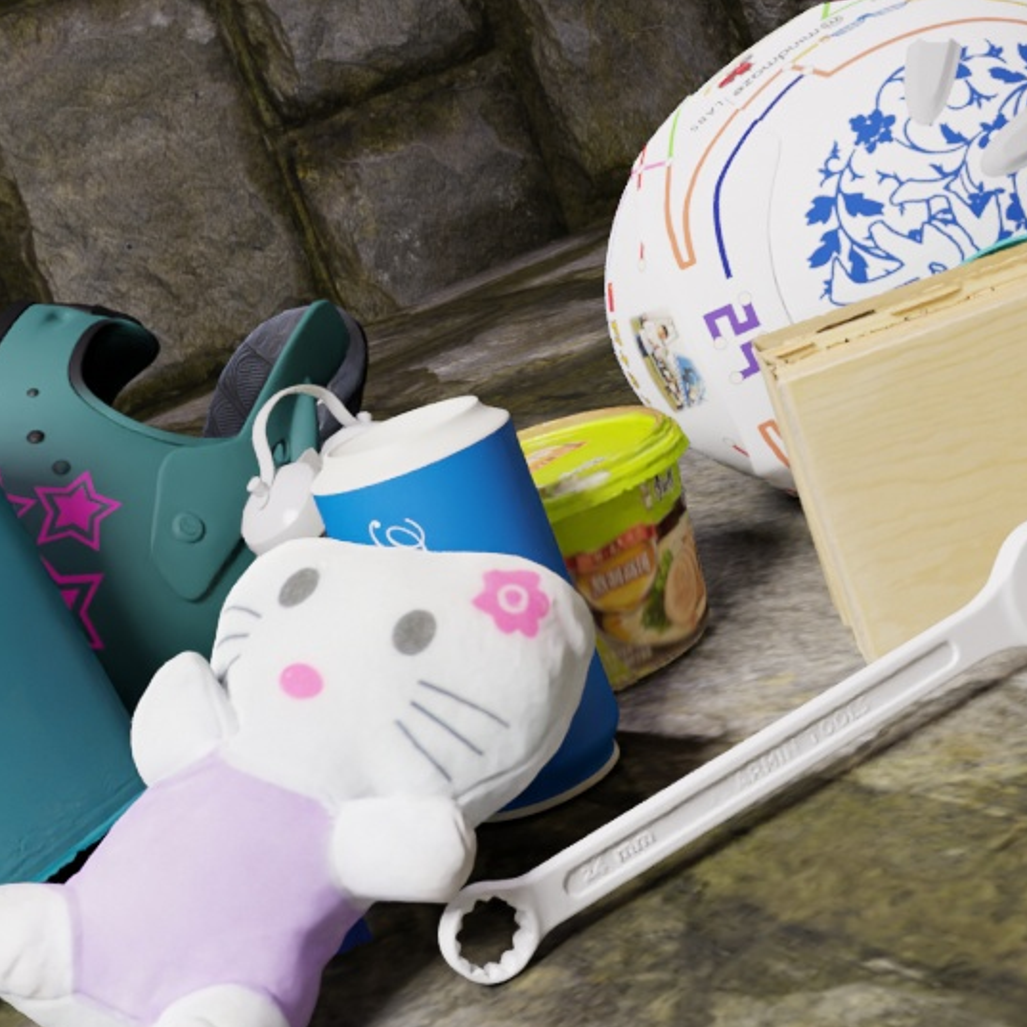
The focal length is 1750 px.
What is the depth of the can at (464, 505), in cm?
66.0
